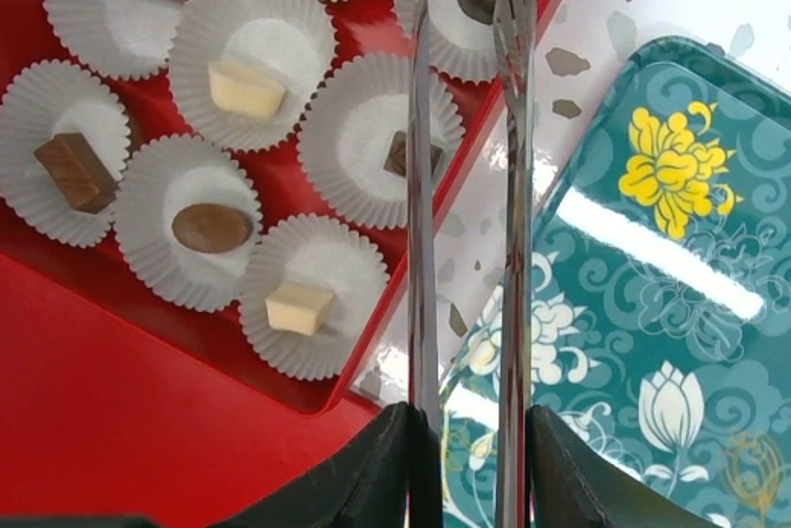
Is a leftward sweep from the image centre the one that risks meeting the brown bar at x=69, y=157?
yes
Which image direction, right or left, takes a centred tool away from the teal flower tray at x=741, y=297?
left
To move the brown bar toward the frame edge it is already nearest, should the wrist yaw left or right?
right
